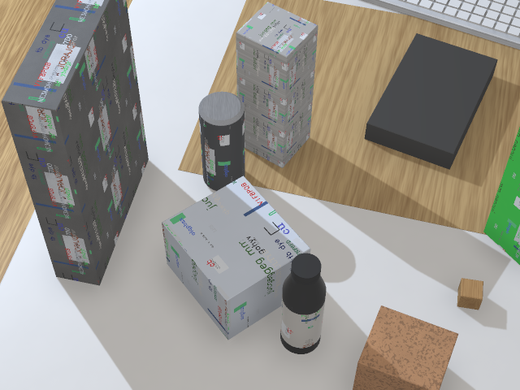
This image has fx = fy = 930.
Of the two, the cube at pixel (470, 293) and pixel (486, 136), the one nearest the camera is the cube at pixel (470, 293).
In this image, the depth of the can at pixel (222, 139) is roughly 109 centimetres.
Judging by eye, the box at pixel (232, 254) is 101 centimetres from the camera.
